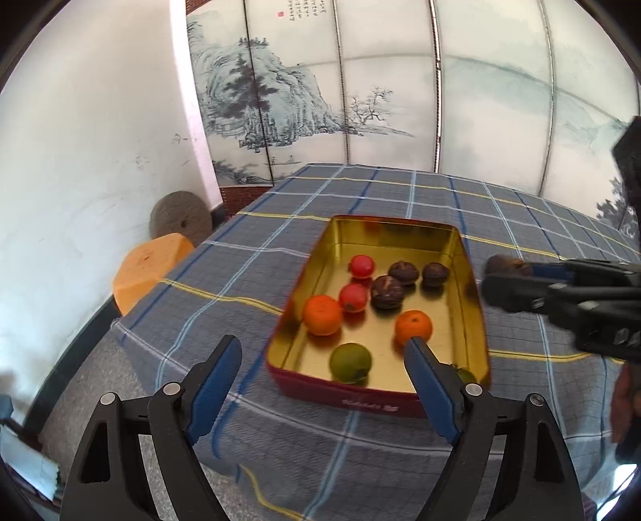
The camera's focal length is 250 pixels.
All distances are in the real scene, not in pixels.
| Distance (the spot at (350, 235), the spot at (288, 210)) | 0.178 metres |
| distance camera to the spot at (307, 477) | 0.136 metres |
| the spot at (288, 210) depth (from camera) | 0.477 metres |
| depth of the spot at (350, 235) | 0.353 metres |
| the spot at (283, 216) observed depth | 0.460 metres |
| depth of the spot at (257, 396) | 0.197 metres |
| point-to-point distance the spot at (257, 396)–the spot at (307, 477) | 0.088 metres |
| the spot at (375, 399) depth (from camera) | 0.156 metres |
